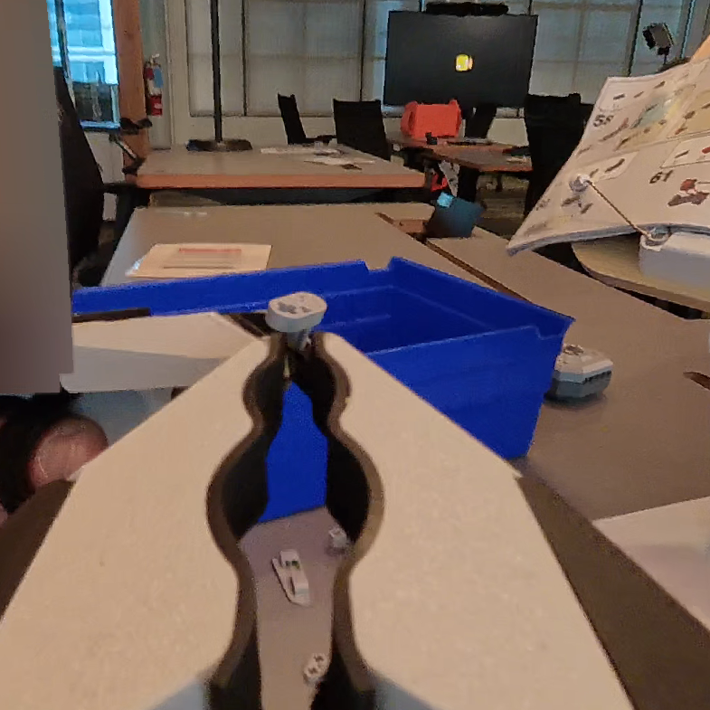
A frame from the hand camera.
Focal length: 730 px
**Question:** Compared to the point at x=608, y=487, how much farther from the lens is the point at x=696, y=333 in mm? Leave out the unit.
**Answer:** 330

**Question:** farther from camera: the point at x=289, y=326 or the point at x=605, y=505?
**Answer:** point at x=605, y=505

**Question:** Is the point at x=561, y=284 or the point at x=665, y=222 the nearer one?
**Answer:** point at x=665, y=222

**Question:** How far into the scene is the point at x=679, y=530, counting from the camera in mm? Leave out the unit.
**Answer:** 433

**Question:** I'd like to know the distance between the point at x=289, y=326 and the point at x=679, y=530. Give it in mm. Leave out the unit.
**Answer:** 371

